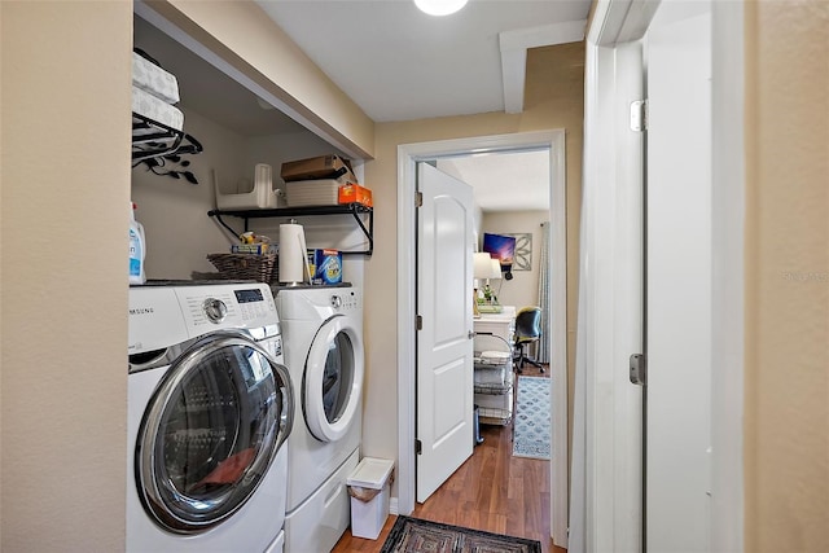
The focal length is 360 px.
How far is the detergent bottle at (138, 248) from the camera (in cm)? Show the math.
Edge pixels: (135, 203), (134, 284)
Actual size ≈ 22.1 cm
Size in pixels = √((135 − 134)² + (284 − 203)²) = 81 px
Distance = focal length × actual size ÷ size in pixels = 360 × 22.1 ÷ 81 = 98.2 cm
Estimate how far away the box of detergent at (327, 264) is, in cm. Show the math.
Edge pixels: (325, 248), (325, 284)
Actual size ≈ 19.1 cm
Size in pixels = 284 − 248 = 36 px
Distance = focal length × actual size ÷ size in pixels = 360 × 19.1 ÷ 36 = 191.0 cm
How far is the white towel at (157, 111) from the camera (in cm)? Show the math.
Edge pixels: (131, 98), (183, 122)
Actual size ≈ 15.7 cm
Size in pixels = √((183 − 131)² + (122 − 98)²) = 57 px
Distance = focal length × actual size ÷ size in pixels = 360 × 15.7 ÷ 57 = 99.2 cm
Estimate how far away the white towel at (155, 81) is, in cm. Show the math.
Edge pixels: (131, 66), (179, 96)
Actual size ≈ 15.5 cm
Size in pixels = √((179 − 131)² + (96 − 66)²) = 57 px
Distance = focal length × actual size ÷ size in pixels = 360 × 15.5 ÷ 57 = 97.9 cm
